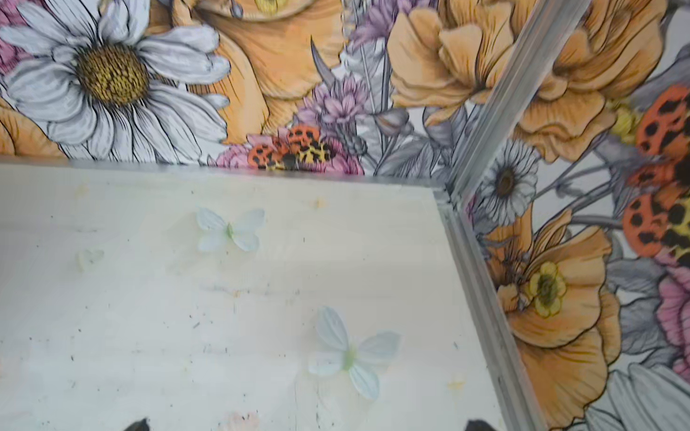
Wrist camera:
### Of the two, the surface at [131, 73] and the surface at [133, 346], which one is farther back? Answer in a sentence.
Comparing the surface at [131, 73] with the surface at [133, 346], the object at greater depth is the surface at [131, 73].

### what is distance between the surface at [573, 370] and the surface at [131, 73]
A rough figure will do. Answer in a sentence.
The Euclidean distance from the surface at [573, 370] to the surface at [131, 73] measures 26 inches.

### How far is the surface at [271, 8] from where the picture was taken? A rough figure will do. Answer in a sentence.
The surface at [271, 8] is at a depth of 16 inches.

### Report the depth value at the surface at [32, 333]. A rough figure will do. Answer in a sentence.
The distance between the lens and the surface at [32, 333] is 12 inches.

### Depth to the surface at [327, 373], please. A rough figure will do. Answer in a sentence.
In this image, the depth of the surface at [327, 373] is roughly 13 inches.

